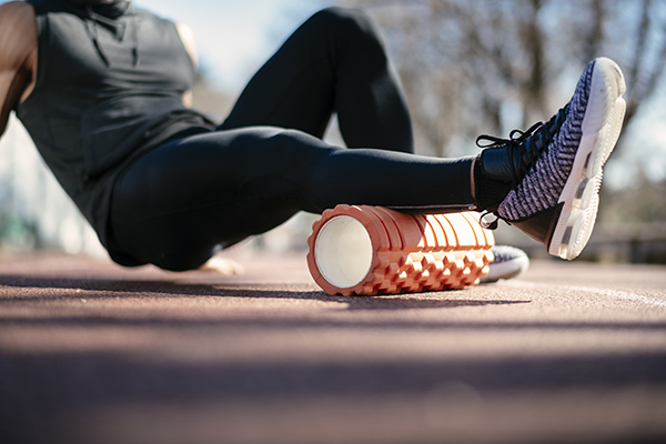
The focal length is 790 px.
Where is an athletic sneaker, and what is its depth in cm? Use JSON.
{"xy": [556, 164], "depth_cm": 107.1}
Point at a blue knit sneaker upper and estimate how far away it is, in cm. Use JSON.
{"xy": [551, 162], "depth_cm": 107.4}
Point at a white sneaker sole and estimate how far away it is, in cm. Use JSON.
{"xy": [591, 160], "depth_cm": 105.8}
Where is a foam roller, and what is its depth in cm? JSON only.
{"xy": [396, 251], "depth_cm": 120.3}
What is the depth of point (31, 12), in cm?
145.6
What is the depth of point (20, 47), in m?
1.438
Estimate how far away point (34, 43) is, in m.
1.455
